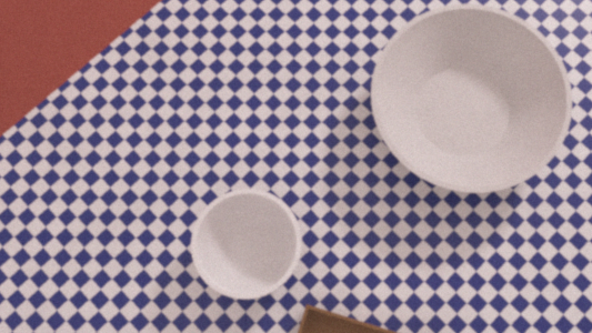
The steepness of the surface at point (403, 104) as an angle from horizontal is 46°.
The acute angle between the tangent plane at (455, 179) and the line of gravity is 41°.
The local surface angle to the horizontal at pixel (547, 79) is 48°.
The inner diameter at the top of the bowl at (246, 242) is 7.9cm.
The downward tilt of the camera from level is 75°.
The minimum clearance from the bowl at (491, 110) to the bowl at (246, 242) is 9.3cm.
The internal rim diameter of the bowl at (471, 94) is 15.5cm.
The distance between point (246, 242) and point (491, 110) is 24.2cm.
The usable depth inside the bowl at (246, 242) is 4.1cm.
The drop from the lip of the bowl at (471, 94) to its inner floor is 4.0cm.
